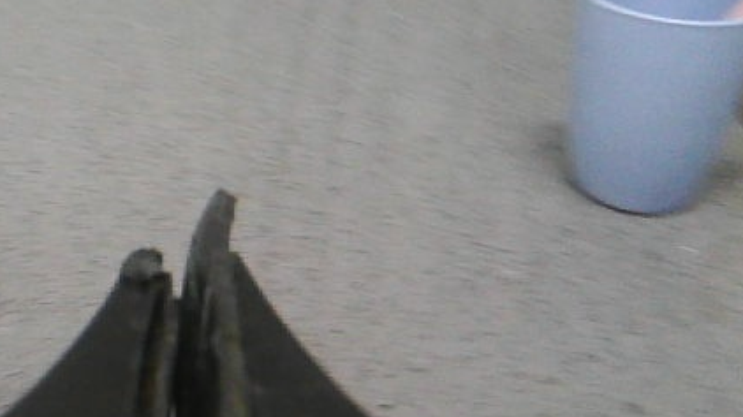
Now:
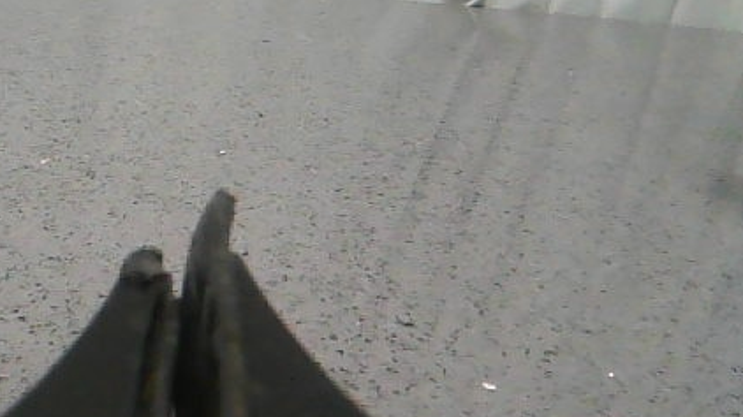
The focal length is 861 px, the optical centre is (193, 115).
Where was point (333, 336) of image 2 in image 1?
out of view
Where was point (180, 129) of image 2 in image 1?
[22, 191]
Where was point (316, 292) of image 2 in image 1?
hidden
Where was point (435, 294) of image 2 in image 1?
hidden
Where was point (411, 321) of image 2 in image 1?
hidden
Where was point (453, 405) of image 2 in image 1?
out of view
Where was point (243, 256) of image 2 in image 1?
hidden
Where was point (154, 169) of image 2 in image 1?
[0, 257]
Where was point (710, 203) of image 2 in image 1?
[515, 154]
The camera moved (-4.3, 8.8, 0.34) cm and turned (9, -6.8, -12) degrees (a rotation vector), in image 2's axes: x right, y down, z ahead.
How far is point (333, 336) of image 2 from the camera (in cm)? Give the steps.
In image 1: out of view, so can't triangulate
Estimated depth ≈ 28.4 cm
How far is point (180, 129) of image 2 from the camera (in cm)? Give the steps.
In image 1: (22, 191)
Lens distortion: small
Without the rotation = (22, 191) rotated by (-9, 6.8, 12) degrees = (97, 300)
Disparity in y = 300 − 129 = 171 px
Pixels from centre = 300 − 115 = 185 px
Depth = (focal length × move down − pixels from centre × move ahead) / disparity = (861 × 8.8 − 185 × 0.34) / 171 = (7576.8 − 62.9) / 171 = 7513.9 / 171 = 43.9 cm
